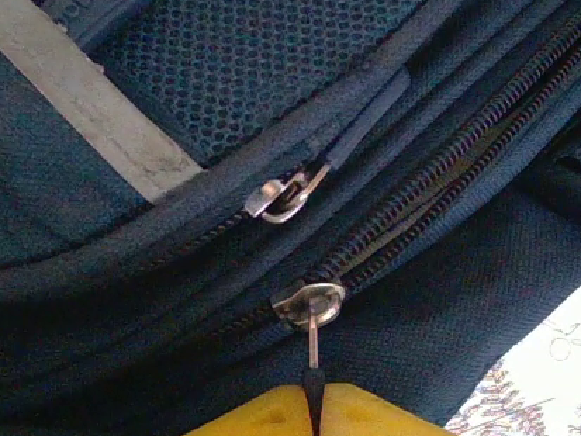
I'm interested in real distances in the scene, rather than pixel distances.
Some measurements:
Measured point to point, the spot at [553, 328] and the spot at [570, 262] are 3in apart.
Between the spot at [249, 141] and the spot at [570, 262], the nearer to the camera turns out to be the spot at [249, 141].
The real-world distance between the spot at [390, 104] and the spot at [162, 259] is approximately 2in.
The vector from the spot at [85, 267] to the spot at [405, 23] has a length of 3in.
